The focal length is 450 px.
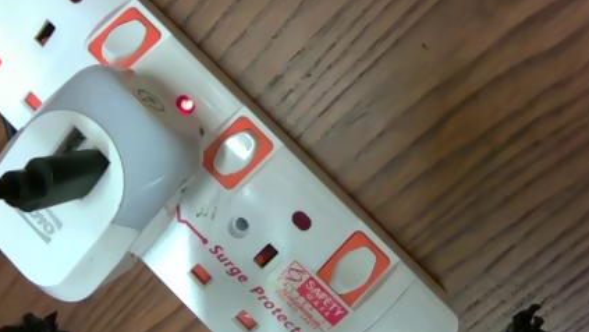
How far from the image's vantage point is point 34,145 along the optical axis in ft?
0.400

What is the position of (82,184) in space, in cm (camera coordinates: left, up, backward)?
(5.5, -0.5, -11.6)

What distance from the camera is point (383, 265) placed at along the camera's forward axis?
148mm

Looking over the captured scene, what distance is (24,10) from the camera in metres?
0.157

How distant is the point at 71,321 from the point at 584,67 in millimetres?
226

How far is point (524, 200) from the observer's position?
0.521 feet

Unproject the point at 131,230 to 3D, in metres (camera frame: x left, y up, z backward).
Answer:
(0.047, -0.019, -0.128)

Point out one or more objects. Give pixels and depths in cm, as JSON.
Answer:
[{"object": "glowing red lamp", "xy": [184, 105], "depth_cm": 15.1}, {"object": "white plug", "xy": [82, 205], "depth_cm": 12.4}]

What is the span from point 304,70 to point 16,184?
10.2cm

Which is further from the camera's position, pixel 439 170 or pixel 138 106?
pixel 439 170

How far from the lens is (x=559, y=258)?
0.159 m

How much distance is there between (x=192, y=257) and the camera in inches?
6.14

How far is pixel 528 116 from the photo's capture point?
0.510ft

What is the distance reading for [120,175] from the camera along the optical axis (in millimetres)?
119

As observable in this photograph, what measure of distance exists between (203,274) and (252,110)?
59 mm

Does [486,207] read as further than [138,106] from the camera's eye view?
Yes

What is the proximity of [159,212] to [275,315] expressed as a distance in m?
0.052
